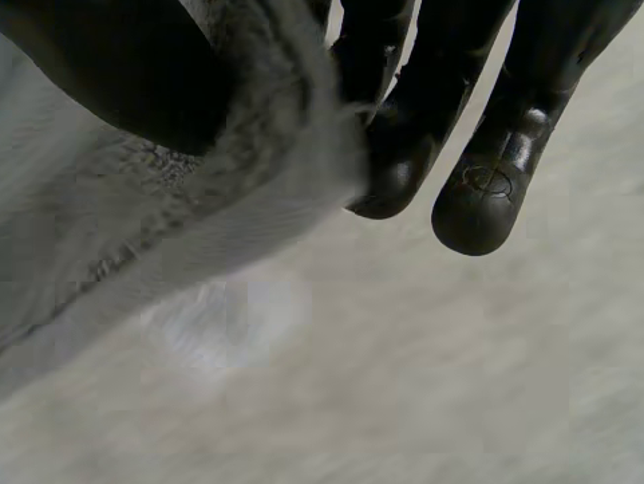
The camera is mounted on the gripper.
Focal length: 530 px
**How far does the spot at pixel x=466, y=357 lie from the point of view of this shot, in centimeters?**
The distance between the lens and the spot at pixel x=466, y=357 is 58.5 centimeters.

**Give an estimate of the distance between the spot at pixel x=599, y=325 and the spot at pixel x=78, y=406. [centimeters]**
The 3D distance between the spot at pixel x=599, y=325 and the spot at pixel x=78, y=406 comes to 57.6 centimeters.

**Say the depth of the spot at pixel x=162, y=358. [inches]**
The spot at pixel x=162, y=358 lies at roughly 21.1 inches from the camera.

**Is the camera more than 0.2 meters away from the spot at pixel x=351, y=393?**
yes

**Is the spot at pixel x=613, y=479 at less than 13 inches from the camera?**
no

